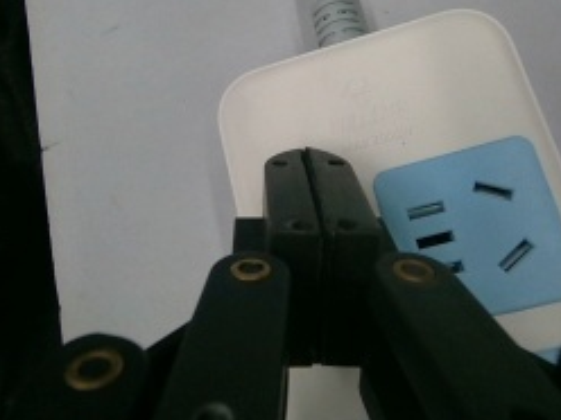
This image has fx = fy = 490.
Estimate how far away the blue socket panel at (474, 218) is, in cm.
10.0
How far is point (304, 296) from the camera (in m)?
0.074
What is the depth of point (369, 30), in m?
0.148
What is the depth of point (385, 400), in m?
0.067
